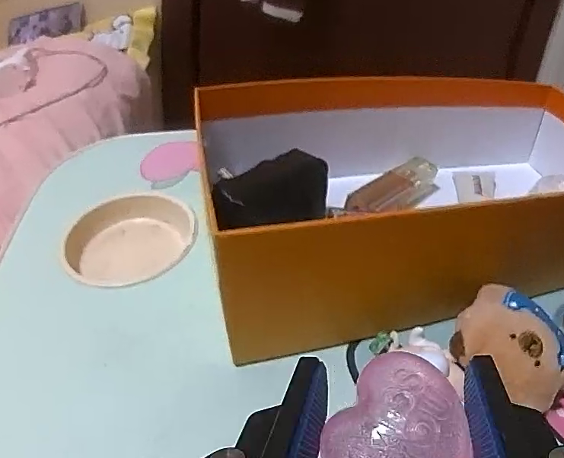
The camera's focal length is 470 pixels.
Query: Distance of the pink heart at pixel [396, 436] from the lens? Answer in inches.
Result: About 4.4 in.
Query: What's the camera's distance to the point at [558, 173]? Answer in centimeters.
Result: About 27.8 cm.
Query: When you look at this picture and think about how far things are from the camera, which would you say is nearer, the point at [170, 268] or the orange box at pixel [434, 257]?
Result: The orange box at pixel [434, 257].
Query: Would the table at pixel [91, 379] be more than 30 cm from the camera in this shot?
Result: No.
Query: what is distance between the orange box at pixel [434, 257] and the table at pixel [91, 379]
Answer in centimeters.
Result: About 14.8 cm.
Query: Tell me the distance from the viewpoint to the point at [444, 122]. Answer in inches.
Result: About 10.7 in.
